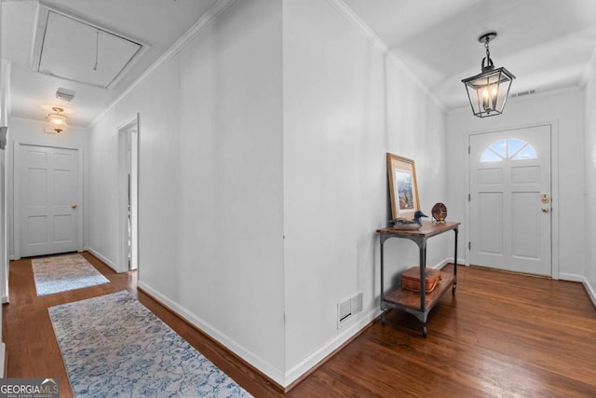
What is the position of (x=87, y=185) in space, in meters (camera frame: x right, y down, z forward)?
(-4.26, -0.28, 5.58)

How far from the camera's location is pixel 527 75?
3291mm

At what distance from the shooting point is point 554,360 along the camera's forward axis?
1927 mm

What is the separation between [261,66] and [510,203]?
420 cm

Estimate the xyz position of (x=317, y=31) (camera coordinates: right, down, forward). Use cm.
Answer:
(13, -116, 192)

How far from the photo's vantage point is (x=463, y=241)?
4496mm

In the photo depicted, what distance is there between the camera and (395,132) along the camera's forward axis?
115 inches

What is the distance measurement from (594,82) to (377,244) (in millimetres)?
2835

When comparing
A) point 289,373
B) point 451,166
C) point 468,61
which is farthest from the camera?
point 451,166

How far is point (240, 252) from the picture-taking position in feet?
6.44

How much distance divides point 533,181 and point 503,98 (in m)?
2.32

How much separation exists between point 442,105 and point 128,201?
506 cm

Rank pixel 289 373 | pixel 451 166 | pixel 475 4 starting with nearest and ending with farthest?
pixel 289 373 → pixel 475 4 → pixel 451 166

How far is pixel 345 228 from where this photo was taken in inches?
85.2

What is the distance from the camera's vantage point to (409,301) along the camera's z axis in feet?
7.90

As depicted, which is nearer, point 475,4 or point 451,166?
point 475,4

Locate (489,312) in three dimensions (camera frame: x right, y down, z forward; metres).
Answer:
(1.86, 1.11, 2.69)

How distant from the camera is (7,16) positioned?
7.20 ft

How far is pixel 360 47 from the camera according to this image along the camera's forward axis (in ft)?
7.74

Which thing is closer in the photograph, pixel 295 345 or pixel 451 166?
pixel 295 345

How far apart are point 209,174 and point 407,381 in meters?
2.01

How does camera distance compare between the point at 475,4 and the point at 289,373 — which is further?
the point at 475,4

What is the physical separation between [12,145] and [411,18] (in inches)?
258
